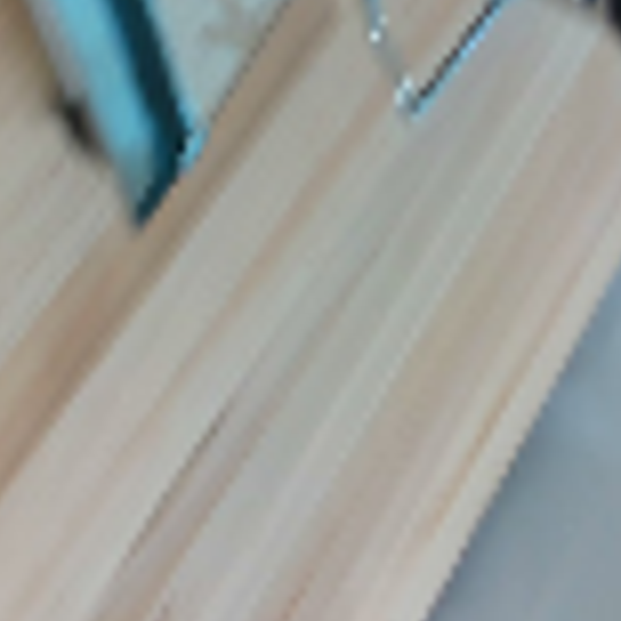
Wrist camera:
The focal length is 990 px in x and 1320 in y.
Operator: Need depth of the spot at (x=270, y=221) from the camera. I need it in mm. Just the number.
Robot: 434
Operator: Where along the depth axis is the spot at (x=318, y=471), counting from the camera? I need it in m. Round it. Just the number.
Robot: 0.53
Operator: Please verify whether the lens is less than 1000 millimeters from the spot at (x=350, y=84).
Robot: Yes.
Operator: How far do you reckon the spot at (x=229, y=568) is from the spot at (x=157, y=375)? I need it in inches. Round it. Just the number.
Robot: 4
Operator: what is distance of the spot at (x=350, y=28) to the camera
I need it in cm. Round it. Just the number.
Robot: 43
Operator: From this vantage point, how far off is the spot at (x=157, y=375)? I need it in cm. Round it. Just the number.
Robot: 41
